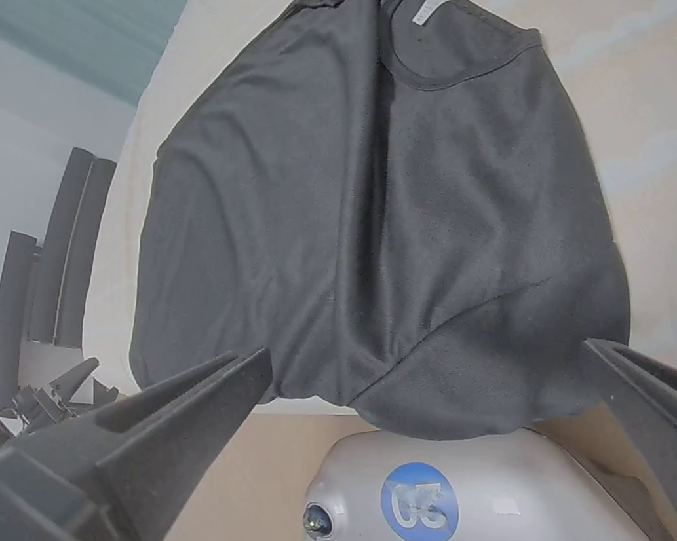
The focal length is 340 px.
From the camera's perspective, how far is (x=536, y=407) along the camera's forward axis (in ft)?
0.477

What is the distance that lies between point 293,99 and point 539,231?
260 millimetres

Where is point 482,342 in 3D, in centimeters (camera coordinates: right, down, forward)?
(6.5, 3.6, 15.2)

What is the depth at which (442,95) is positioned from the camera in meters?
0.184

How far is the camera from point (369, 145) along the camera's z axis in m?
0.208

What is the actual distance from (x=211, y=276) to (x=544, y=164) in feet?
1.012

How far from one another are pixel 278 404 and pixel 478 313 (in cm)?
18.0

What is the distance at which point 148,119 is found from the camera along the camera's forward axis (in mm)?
772

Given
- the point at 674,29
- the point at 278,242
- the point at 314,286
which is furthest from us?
the point at 278,242

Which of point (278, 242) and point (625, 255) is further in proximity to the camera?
point (278, 242)

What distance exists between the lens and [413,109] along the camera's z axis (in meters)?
0.200

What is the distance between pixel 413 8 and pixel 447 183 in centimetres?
16.4

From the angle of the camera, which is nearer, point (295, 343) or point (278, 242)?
point (295, 343)

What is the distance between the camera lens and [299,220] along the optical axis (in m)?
0.258

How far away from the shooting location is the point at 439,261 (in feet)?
0.565

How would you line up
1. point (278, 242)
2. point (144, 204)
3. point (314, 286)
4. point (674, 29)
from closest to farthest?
1. point (674, 29)
2. point (314, 286)
3. point (278, 242)
4. point (144, 204)

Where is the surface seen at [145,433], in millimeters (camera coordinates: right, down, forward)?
(-36, 31, 60)

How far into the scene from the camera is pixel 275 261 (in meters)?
0.269

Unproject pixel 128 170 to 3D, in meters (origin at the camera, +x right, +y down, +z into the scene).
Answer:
(-0.533, -0.216, 0.777)

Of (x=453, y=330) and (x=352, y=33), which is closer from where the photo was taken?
(x=453, y=330)

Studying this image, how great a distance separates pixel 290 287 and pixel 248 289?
55 mm

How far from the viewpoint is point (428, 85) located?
0.635 ft

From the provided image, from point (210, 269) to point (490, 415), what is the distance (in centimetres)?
28.2
